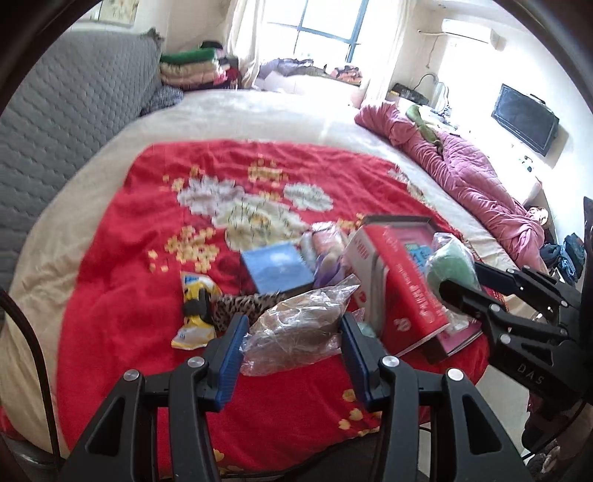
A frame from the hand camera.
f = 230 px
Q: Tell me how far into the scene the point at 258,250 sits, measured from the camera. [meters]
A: 0.294
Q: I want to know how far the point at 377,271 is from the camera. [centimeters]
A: 28.4
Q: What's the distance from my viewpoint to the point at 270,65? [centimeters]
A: 199.3
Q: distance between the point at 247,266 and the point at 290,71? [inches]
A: 116.3
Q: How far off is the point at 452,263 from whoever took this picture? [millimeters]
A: 141
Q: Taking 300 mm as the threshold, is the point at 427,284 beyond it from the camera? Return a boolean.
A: False
